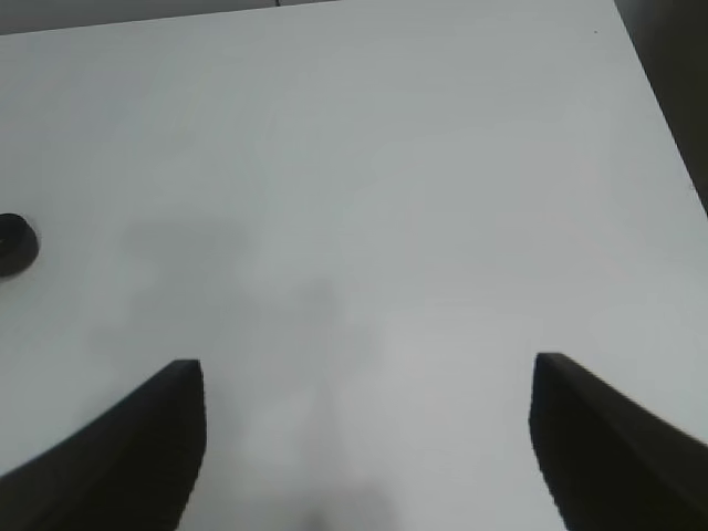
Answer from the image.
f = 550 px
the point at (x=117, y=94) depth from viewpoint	54.6 cm
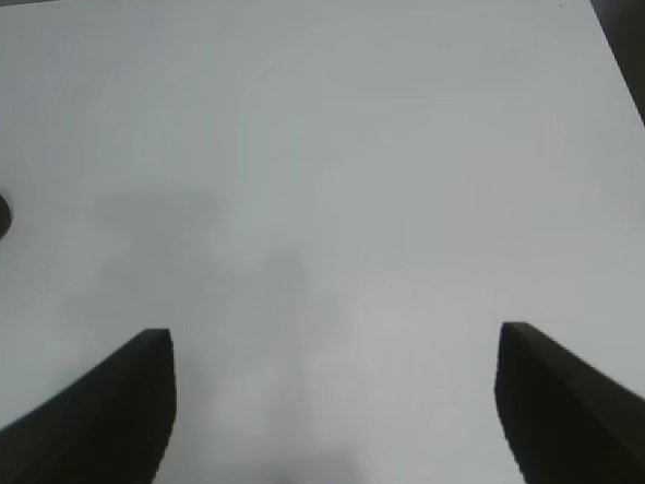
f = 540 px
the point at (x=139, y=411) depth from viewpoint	8.5 cm
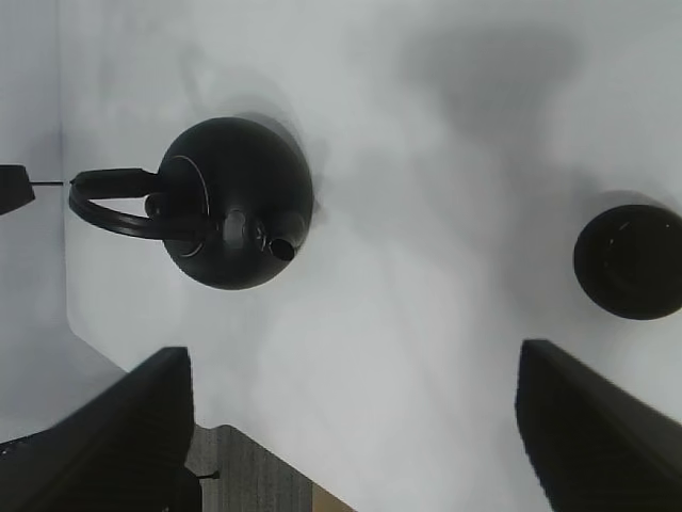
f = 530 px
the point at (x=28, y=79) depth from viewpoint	71.6 cm
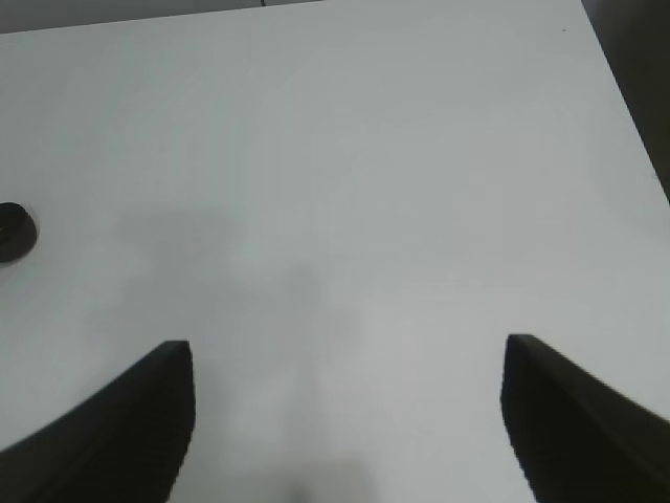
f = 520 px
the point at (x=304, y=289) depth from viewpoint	40.6 cm
